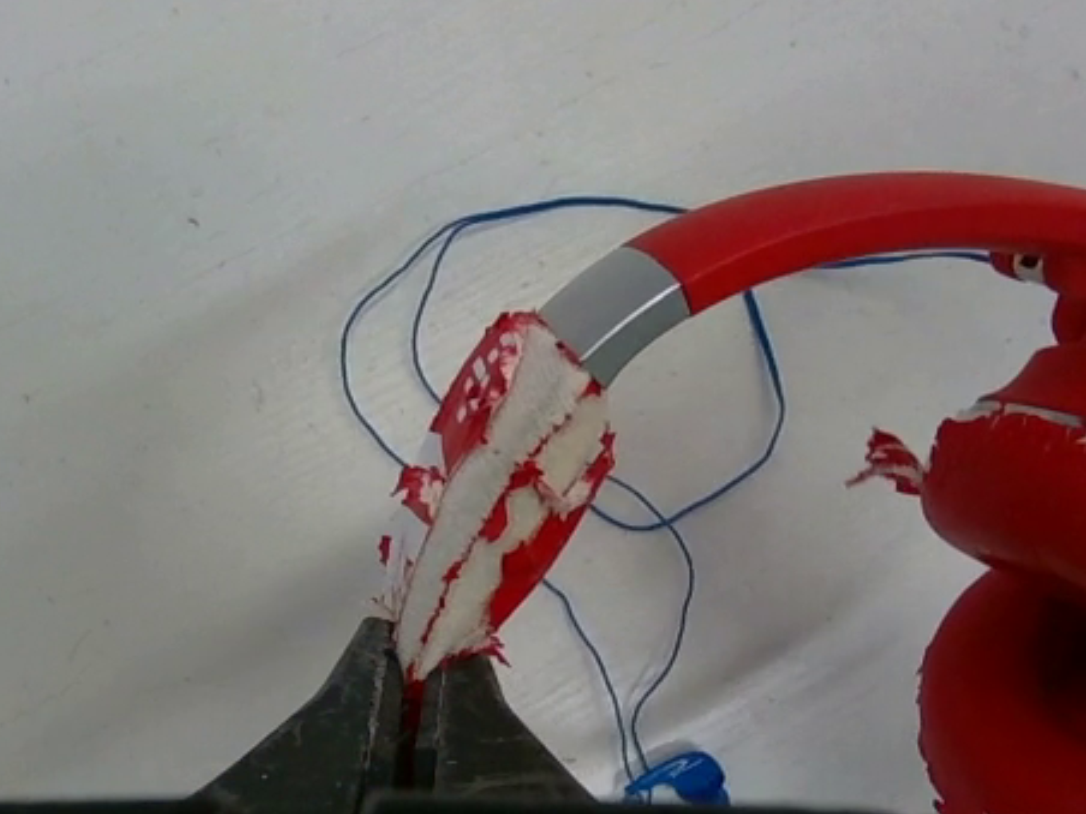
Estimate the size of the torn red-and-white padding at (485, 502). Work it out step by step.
Actual size: about 4.4 cm
Opposite edges: (397, 649), (574, 355)
Apparent size = sqrt((574 - 397)^2 + (649 - 355)^2) = 343 px
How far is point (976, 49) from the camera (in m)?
0.308
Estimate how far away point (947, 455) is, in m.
0.146
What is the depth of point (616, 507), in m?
0.303
